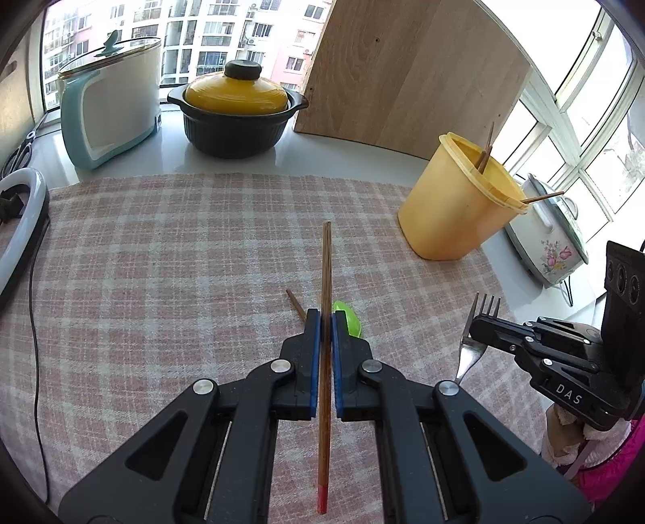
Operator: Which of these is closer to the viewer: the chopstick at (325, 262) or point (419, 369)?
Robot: the chopstick at (325, 262)
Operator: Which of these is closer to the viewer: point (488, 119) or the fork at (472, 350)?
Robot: the fork at (472, 350)
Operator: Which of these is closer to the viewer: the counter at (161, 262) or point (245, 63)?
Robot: the counter at (161, 262)
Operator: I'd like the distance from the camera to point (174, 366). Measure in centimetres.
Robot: 15 centimetres
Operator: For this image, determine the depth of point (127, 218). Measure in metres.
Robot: 0.20 metres
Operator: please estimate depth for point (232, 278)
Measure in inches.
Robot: 8 inches
